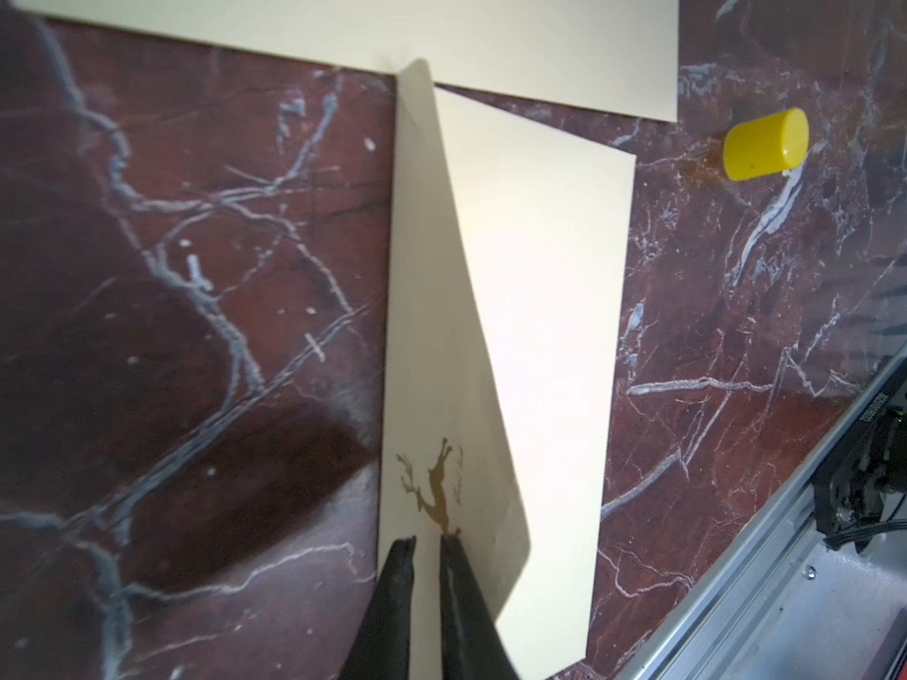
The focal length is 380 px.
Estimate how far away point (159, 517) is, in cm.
9.9
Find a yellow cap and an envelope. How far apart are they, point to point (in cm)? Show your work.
Yellow cap: at (767, 143), depth ≈ 17.9 cm
Envelope: at (511, 196), depth ≈ 13.7 cm
Offset across the image ≈ 13.6 cm
Depth offset = 17.9 − 13.7 = 4.2 cm
Distance = √(offset across the image² + depth offset²) = √(13.6² + 4.2²) = 14.2 cm
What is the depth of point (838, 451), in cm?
29.9
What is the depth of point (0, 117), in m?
0.08
